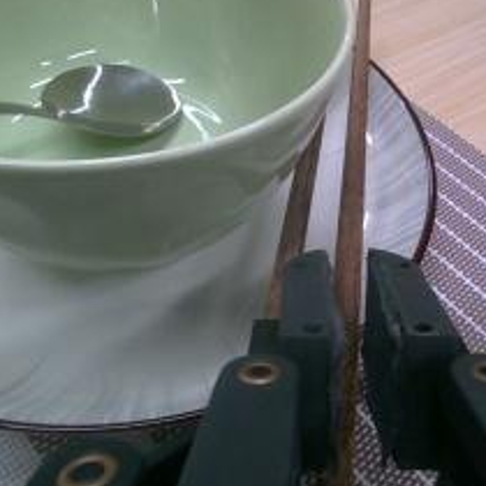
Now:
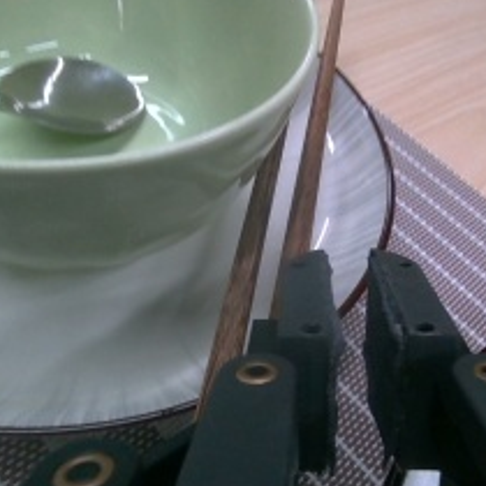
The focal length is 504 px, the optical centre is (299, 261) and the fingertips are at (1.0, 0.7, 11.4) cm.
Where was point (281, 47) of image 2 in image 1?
[314, 43]
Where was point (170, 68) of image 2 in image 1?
[205, 69]
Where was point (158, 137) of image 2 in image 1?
[195, 136]
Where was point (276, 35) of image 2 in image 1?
[309, 32]
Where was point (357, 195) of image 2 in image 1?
[397, 188]
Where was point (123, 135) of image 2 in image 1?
[162, 136]
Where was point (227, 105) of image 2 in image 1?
[263, 102]
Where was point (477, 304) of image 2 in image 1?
out of view
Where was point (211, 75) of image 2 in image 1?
[246, 73]
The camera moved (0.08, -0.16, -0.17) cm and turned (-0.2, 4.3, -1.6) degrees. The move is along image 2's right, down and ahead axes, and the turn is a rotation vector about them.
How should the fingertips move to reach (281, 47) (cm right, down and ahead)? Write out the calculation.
In image 1: (314, 43)
Lens distortion: small
Corrected for the turn = (314, 43) rotated by (0.2, -4.3, 1.6) degrees = (282, 41)
Shift in y = 41 - 47 = -6 px, too small to triangulate
Estimated depth: about 13.8 cm
Right of the camera = (x - centre x) * depth / focal length = (281 - 299) * 13.8 / 504 = -0.5 cm
Down from the camera = (y - centre y) * depth / focal length = (47 - 261) * 13.8 / 504 = -5.9 cm
Offset = (right, down, depth) - fingertips = (-0.5, -5.9, 13.8) - (1.0, 0.7, 11.4) = (-1.5, -6.6, 2.4) cm
Would closing now pinch that exact spot? no
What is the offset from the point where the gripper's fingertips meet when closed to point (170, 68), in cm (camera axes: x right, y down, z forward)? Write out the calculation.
In image 1: (205, 69)
Lens distortion: small
Corrected for the turn = (205, 69) rotated by (0.2, -4.3, 1.6) degrees = (171, 61)
Shift in y = 61 - 68 = -7 px, too small to triangulate
Estimated depth: about 17.6 cm
Right of the camera = (x - centre x) * depth / focal length = (170 - 299) * 17.6 / 504 = -4.5 cm
Down from the camera = (y - centre y) * depth / focal length = (68 - 261) * 17.6 / 504 = -6.7 cm
Offset = (right, down, depth) - fingertips = (-4.5, -6.7, 17.6) - (1.0, 0.7, 11.4) = (-5.5, -7.4, 6.2) cm
Would closing now pinch that exact spot? no
